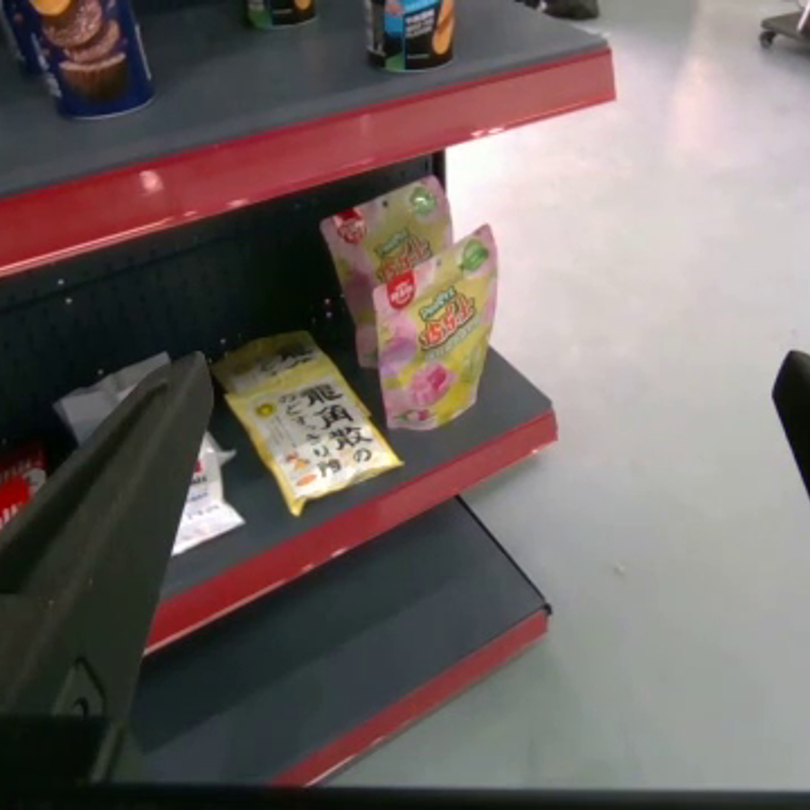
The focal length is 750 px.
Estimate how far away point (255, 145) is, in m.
0.45
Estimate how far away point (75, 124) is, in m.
0.47
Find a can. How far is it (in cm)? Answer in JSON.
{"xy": [412, 43], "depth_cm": 50.0}
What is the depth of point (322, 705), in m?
1.05
